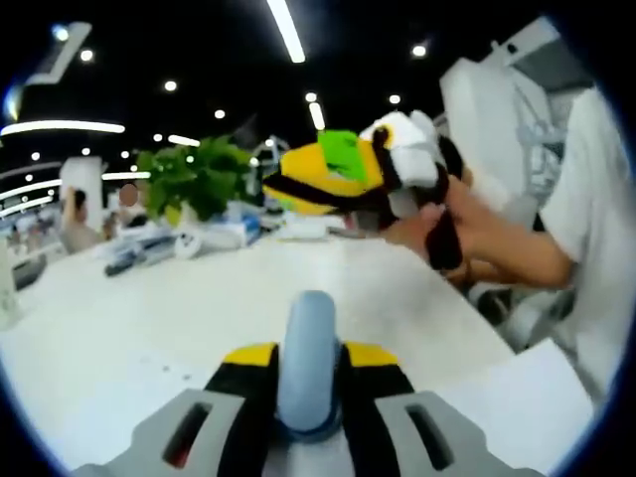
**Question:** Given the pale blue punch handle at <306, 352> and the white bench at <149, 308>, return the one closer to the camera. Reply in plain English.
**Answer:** The pale blue punch handle is closer to the camera.

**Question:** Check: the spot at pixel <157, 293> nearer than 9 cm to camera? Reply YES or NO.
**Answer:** NO

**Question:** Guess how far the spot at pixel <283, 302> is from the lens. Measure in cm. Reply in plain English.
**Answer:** I'd say 20.5 cm.

